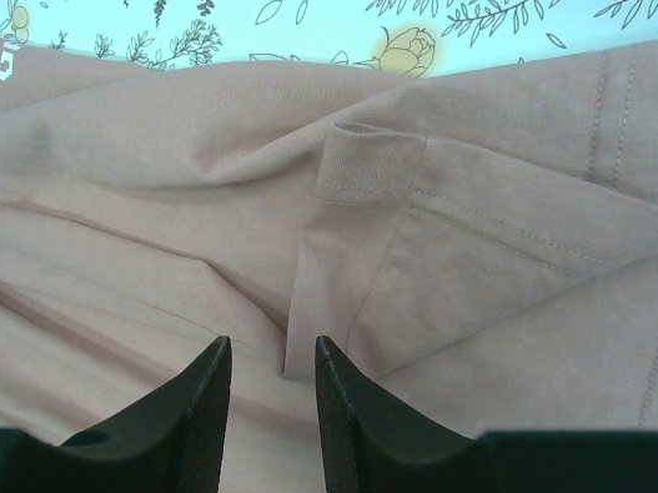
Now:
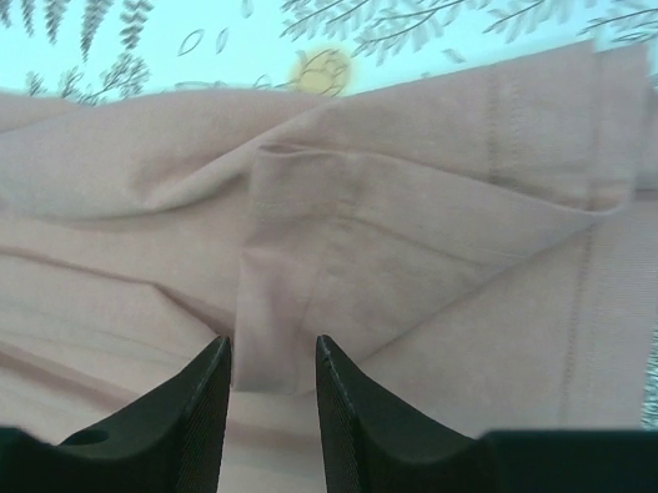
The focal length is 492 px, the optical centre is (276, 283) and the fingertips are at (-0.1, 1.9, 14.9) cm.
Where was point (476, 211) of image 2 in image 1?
[568, 210]
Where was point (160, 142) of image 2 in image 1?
[228, 113]
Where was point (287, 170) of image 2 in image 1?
[360, 152]
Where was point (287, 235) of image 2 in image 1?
[353, 220]
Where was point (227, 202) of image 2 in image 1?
[294, 181]
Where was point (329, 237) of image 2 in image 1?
[397, 227]
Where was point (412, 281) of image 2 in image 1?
[486, 281]
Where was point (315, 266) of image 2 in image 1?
[378, 256]
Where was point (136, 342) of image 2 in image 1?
[183, 319]
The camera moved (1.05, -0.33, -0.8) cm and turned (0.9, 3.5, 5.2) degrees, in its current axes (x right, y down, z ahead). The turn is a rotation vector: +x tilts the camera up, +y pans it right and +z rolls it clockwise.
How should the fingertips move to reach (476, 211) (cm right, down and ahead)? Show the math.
Same point in image 1: (568, 210)
Lens distortion: small
With the camera's turn undone = (568, 210) rotated by (-0.9, -3.5, -5.2) degrees = (521, 196)
Shift in x = 521 - 476 = 45 px
Pixels from centre = 521 - 276 = 245 px
Depth = (focal length * move right - pixels from centre * move ahead) / shift = (492 * 1.05 - 245 * (-0.8)) / 45 = (516.6 - (-196)) / 45 = 712.6 / 45 = 15.8 cm
Right of the camera = (x - centre x) * depth / focal length = (476 - 276) * 15.8 / 492 = 6.4 cm
Down from the camera = (y - centre y) * depth / focal length = (211 - 283) * 15.8 / 492 = -2.3 cm
From the fingertips = (right, down, depth) - fingertips = (6.4, -2.3, 15.8) - (-0.1, 1.9, 14.9) = (6.5, -4.2, 0.9) cm
Between the fingers? no
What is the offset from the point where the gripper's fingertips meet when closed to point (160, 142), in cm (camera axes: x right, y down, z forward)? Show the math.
Same point in image 1: (228, 113)
Lens distortion: small
With the camera's turn undone = (228, 113) rotated by (-0.9, -3.5, -5.2) degrees = (183, 127)
Shift in x = 183 - 160 = 23 px
Pixels from centre = 183 - 276 = -93 px
Depth = (focal length * move right - pixels from centre * move ahead) / shift = (492 * 1.05 - (-93) * (-0.8)) / 23 = (516.6 - 74.4) / 23 = 442.2 / 23 = 19.2 cm
Right of the camera = (x - centre x) * depth / focal length = (160 - 276) * 19.2 / 492 = -4.5 cm
Down from the camera = (y - centre y) * depth / focal length = (142 - 283) * 19.2 / 492 = -5.5 cm
From the fingertips = (right, down, depth) - fingertips = (-4.5, -5.5, 19.2) - (-0.1, 1.9, 14.9) = (-4.4, -7.4, 4.3) cm
Between the fingers? no
